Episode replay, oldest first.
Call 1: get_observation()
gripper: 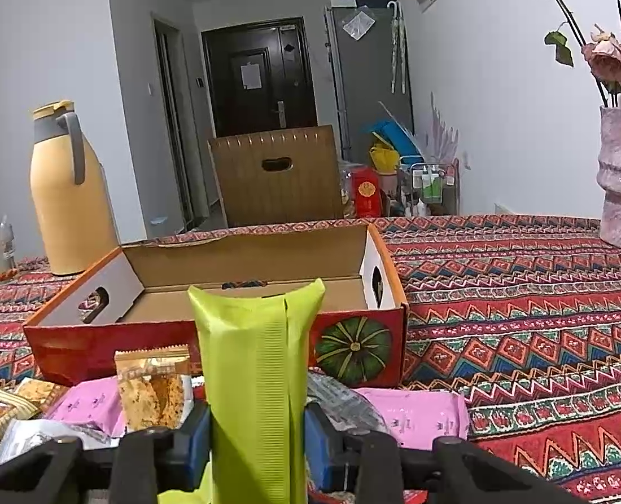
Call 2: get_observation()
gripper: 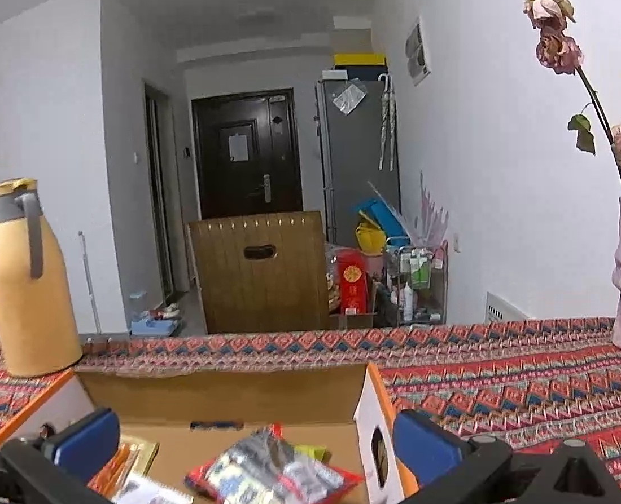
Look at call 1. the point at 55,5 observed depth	90.0 inches
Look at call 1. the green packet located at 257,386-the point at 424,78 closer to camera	The green packet located at 257,386
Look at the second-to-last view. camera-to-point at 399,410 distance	10.2 inches
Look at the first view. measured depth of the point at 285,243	20.2 inches
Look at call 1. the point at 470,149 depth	72.2 inches
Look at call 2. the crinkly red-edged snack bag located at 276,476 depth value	9.8 inches
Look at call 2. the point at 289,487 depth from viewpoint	9.3 inches
